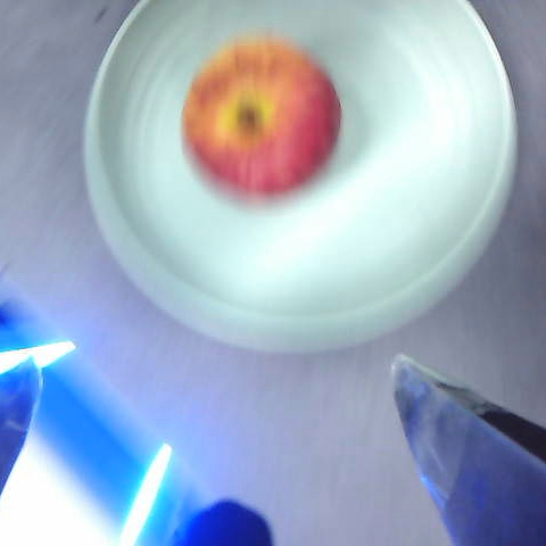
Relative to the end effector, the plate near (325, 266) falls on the right.
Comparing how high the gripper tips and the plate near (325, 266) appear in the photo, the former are lower.
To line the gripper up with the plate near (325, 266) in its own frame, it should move 2.2 inches right and 0.9 inches down.
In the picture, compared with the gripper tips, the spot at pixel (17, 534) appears lower.
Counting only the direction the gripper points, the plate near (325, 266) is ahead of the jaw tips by 5.3 inches.
